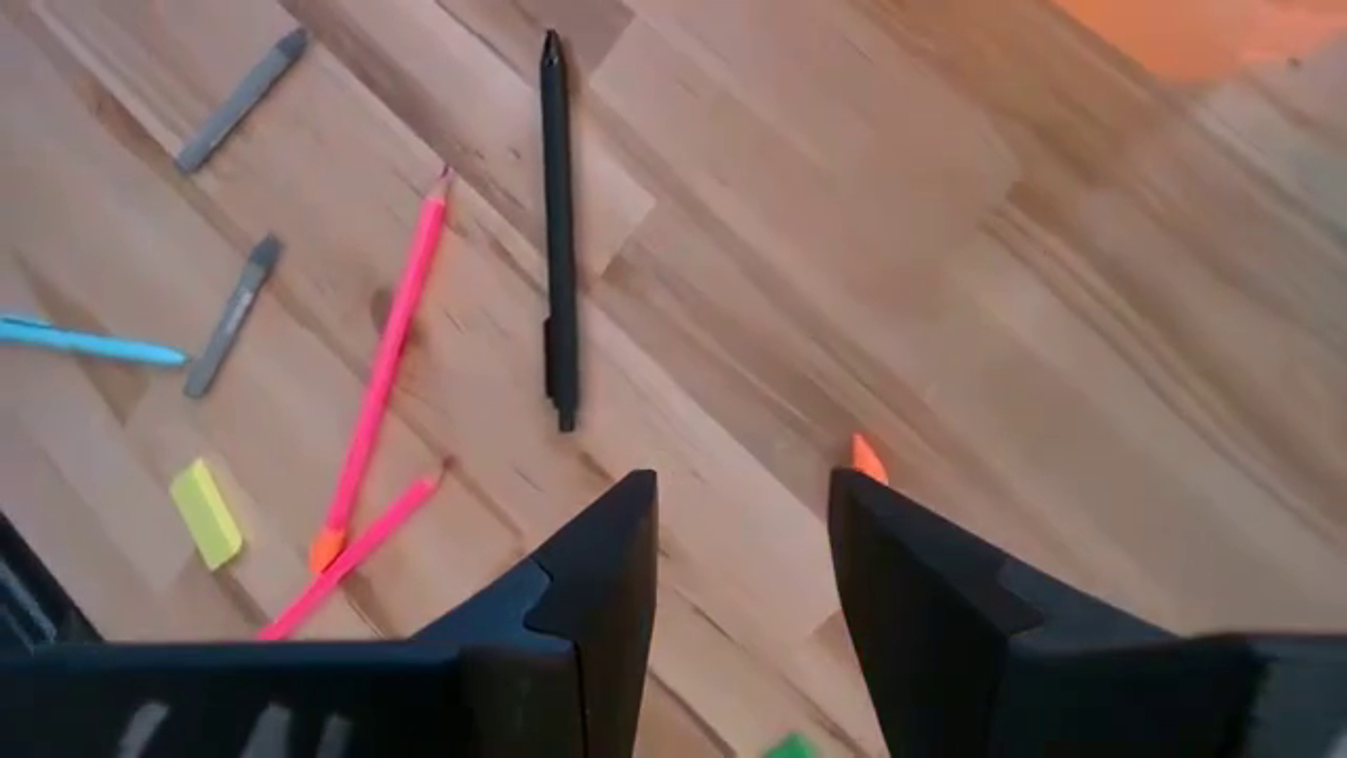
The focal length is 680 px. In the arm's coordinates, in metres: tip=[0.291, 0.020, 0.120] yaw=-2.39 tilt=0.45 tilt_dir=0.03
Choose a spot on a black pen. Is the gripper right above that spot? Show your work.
Black pen: at (556, 232)
Going straight down, the gripper lands at: (851, 411)
Error right in the picture ≈ -0.108 m
Error up in the picture ≈ 0.064 m
Picture right, in the arm's axes = (cos(yaw), sin(yaw)) = (cos(-2.39), sin(-2.39)) = (-0.731, -0.683)
Picture up, in the arm's axes = (-sin(yaw), cos(yaw)) = (0.683, -0.731)
Move = error right × picture right + error up × picture up = -0.108 × (-0.731, -0.683) + 0.064 × (0.683, -0.731) = (0.123, 0.027) m
Target = tip + move = (0.291, 0.020) + (0.123, 0.027) = (0.414, 0.047) m
Length of the move = √(0.123² + 0.027²) = 0.126 m
Lined up (within 0.02 m)? 0.126 ≥ 0.02, so no
